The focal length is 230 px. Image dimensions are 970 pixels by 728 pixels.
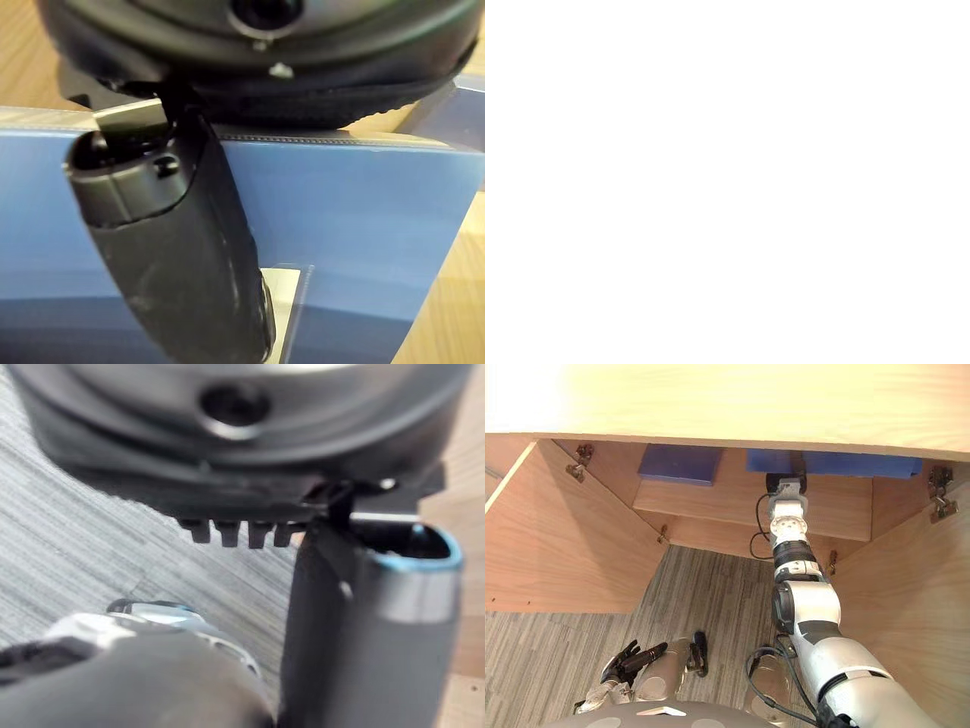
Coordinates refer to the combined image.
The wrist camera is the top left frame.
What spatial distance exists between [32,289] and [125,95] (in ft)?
0.315

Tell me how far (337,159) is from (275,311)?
7.2cm

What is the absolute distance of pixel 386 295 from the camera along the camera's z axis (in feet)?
0.336

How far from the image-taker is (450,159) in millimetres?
77

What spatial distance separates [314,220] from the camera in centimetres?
8.3

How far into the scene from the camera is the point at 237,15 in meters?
0.036

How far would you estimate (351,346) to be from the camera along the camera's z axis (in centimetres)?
11.6

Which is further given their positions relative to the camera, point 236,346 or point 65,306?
point 65,306

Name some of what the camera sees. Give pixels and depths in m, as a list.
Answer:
- blue folder [363,221]: 0.084 m

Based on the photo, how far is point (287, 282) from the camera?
95 millimetres

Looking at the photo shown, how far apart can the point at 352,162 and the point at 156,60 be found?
0.062m

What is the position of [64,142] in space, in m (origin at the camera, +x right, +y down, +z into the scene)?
(-0.055, -0.013, 0.068)

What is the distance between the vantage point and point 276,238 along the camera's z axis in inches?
3.35

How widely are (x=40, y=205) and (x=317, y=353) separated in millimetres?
138

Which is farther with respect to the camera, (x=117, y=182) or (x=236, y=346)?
(x=236, y=346)

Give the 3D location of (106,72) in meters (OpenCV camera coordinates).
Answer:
(-0.031, -0.024, 0.049)

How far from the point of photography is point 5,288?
91 mm
